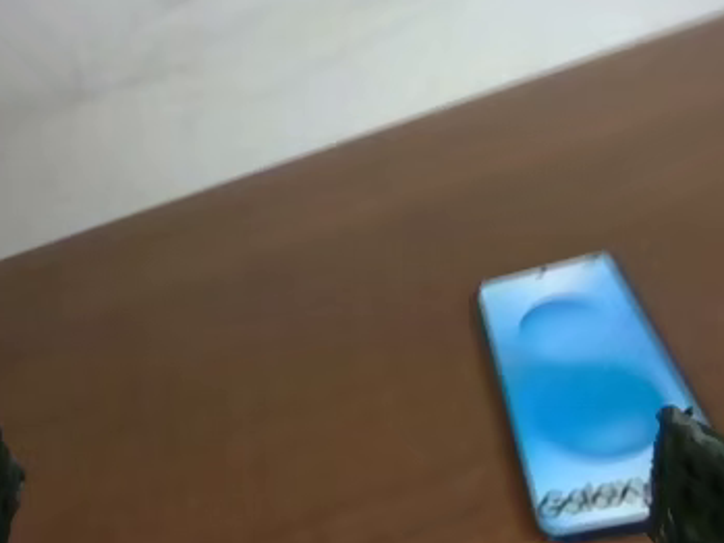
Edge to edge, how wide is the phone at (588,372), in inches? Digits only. 3
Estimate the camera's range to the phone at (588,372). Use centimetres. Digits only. 31
